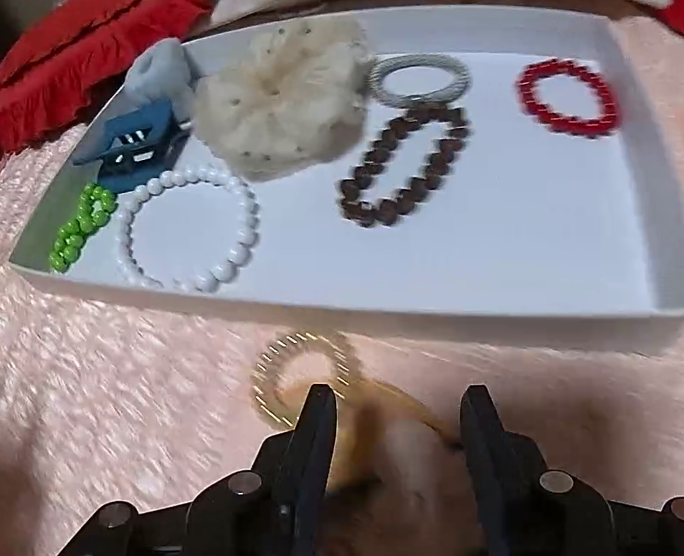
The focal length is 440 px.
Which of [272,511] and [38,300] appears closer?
[272,511]

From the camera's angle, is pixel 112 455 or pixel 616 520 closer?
pixel 616 520

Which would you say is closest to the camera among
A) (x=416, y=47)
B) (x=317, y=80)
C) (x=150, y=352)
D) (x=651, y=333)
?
(x=651, y=333)

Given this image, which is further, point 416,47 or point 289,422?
point 416,47

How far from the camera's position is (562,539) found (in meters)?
0.06

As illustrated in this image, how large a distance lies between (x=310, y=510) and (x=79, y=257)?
0.23m

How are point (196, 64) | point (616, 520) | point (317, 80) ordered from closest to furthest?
1. point (616, 520)
2. point (317, 80)
3. point (196, 64)

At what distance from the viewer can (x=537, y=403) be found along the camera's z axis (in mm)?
134

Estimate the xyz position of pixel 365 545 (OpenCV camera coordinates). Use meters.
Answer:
(0.006, 0.086, 0.124)

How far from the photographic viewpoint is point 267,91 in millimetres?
215

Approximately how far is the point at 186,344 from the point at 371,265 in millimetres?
87

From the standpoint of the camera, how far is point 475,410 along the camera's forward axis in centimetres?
10.2

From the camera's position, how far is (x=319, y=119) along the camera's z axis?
200mm

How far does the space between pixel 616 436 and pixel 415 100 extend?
188 millimetres

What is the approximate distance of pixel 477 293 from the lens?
0.16 meters

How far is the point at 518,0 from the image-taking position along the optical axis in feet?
0.95

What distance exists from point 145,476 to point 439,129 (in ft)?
0.69

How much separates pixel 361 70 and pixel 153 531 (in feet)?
0.77

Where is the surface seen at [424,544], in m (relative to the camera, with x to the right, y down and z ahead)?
(0.024, 0.084, 0.120)

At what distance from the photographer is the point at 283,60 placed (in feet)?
0.76

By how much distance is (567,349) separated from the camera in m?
0.14

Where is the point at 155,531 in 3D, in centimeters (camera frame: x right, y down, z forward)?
(-3.4, 4.4, 6.4)

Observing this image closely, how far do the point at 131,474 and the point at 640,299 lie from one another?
0.710 ft
